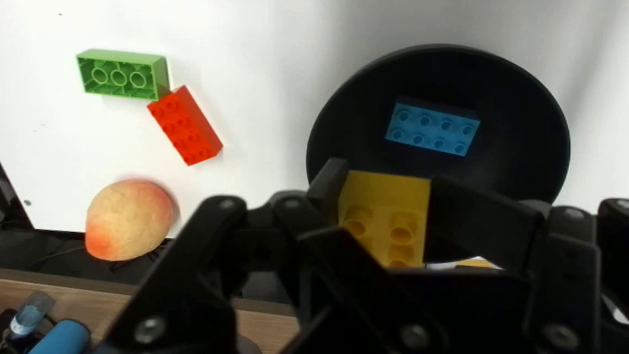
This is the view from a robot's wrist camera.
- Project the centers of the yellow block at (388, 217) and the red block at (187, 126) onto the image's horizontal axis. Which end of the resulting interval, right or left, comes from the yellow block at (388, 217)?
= right
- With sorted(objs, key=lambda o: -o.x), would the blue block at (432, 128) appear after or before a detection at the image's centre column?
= before
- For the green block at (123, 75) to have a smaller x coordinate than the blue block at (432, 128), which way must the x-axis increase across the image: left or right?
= right
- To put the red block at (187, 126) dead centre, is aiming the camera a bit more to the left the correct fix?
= yes
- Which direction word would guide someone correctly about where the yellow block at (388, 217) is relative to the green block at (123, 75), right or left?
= right
